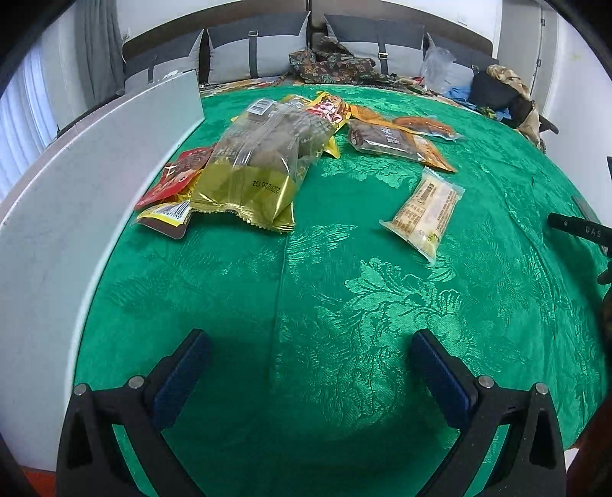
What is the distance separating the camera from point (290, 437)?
3.26 inches

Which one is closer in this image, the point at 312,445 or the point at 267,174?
the point at 312,445

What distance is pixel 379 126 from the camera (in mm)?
227

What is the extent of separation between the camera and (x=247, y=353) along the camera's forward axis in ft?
0.349

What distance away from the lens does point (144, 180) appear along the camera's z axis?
190 mm

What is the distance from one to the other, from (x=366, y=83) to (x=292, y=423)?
1081mm

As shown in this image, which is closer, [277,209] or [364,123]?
[277,209]

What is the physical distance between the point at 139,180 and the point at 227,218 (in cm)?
12.5

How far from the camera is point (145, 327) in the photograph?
4.39 inches

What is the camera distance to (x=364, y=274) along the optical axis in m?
0.132

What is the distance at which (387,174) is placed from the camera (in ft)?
0.639

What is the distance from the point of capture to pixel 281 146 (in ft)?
0.442

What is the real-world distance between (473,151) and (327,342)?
0.336m

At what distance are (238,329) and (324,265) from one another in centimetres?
6.0

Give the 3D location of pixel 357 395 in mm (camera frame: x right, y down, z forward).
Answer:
(22, 60, 94)

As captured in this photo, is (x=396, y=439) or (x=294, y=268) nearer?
(x=396, y=439)

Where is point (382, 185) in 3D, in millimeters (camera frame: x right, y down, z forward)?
(62, -65, 184)

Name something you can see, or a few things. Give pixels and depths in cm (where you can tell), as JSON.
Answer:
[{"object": "white box", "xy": [77, 190]}, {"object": "green counter", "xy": [344, 306], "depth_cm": 12.1}, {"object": "snacks", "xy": [260, 161], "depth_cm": 13.2}]
